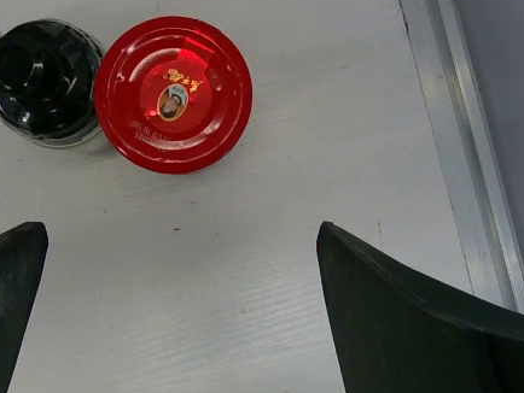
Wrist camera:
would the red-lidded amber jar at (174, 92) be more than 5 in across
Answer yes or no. no
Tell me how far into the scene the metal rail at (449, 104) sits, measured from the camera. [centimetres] 34.7 cm
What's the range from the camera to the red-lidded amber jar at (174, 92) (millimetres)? 196 mm
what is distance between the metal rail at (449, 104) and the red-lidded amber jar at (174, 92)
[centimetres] 24.8 cm
